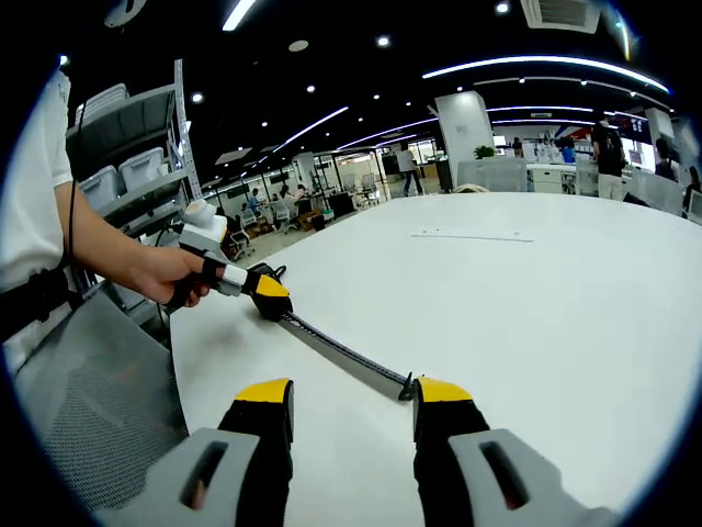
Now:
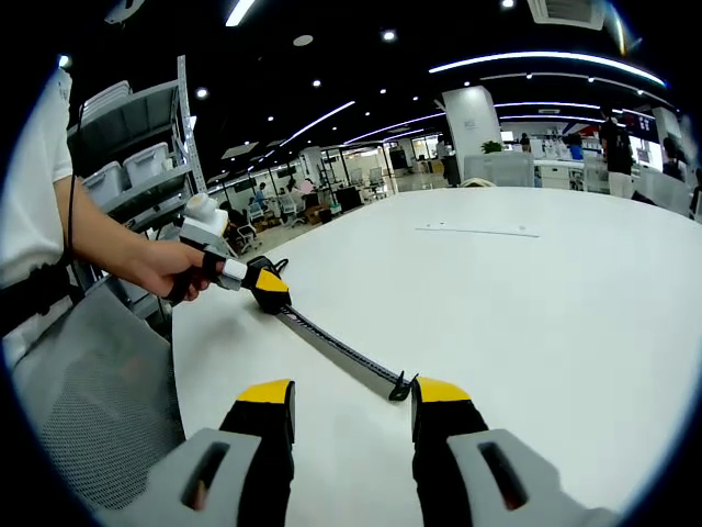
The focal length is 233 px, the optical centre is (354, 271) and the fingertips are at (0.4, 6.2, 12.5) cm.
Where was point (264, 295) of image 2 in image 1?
[265, 301]
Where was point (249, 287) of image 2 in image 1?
[249, 292]
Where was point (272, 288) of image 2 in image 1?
[273, 293]
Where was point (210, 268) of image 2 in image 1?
[210, 274]
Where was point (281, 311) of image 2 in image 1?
[283, 318]
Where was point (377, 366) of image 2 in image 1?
[384, 368]
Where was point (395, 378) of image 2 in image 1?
[403, 379]
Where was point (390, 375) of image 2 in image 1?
[397, 376]
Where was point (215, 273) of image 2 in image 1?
[215, 279]
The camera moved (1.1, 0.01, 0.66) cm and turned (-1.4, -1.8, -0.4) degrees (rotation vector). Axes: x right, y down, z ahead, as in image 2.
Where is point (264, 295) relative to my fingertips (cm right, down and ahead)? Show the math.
In image 1: (265, 301)
Lens distortion: small
Corrected for the turn = (265, 301) rotated by (1.4, 1.8, 0.4) degrees = (273, 294)
Disparity in x = 273 - 264 = 9 px, too small to triangulate
Depth by eye ≈ 33.7 cm
Right of the camera ≈ -13.7 cm
Down from the camera ≈ 3.7 cm
Offset = (right, down, depth) - fingertips = (-13.7, 3.7, 33.7) - (0.4, 6.2, 12.5) = (-14.1, -2.5, 21.2) cm
Would closing now pinch that exact spot? no
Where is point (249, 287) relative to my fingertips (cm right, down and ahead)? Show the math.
In image 1: (249, 292)
Lens distortion: small
Corrected for the turn = (249, 292) rotated by (1.4, 1.8, 0.4) degrees = (258, 285)
Disparity in x = 258 - 249 = 9 px, too small to triangulate
Depth by eye ≈ 31.8 cm
Right of the camera ≈ -15.4 cm
Down from the camera ≈ 2.2 cm
Offset = (right, down, depth) - fingertips = (-15.4, 2.2, 31.8) - (0.4, 6.2, 12.5) = (-15.8, -4.0, 19.3) cm
Would closing now pinch that exact spot? no
